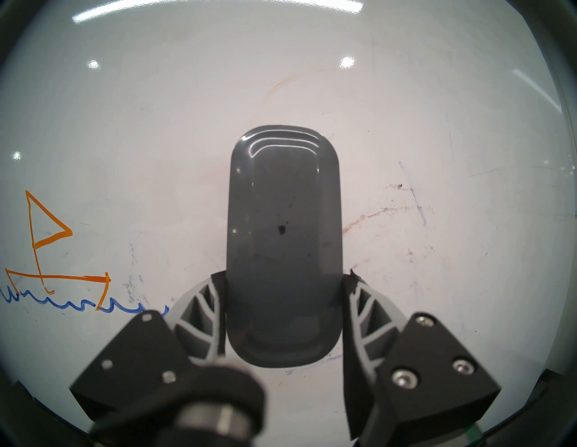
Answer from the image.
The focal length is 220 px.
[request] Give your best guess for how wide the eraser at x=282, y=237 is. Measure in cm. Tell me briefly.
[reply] The eraser at x=282, y=237 is roughly 5.8 centimeters across.
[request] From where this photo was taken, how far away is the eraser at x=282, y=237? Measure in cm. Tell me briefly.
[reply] From the viewpoint of this photo, the eraser at x=282, y=237 is 10.8 centimeters away.
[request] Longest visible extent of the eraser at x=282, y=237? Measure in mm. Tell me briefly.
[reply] The physical length of the eraser at x=282, y=237 comes to roughly 127 millimeters.
